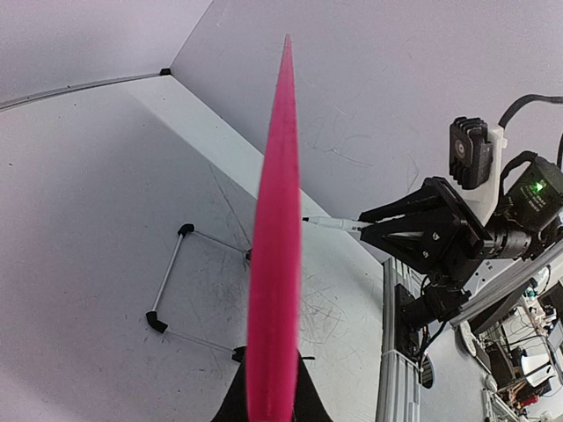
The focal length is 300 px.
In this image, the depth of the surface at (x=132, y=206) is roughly 35.3 cm.
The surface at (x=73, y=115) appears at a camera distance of 37.3 cm.
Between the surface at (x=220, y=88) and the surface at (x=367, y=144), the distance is 36.5 cm.
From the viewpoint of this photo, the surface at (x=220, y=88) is 66.9 cm away.
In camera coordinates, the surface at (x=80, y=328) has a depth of 22.1 cm.
